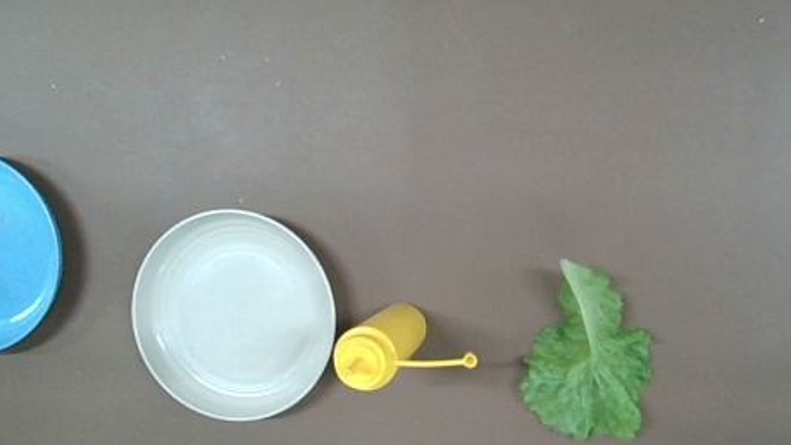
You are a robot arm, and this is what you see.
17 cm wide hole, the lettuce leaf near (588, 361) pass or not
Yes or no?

yes

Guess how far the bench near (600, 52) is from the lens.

approximately 58.7 cm

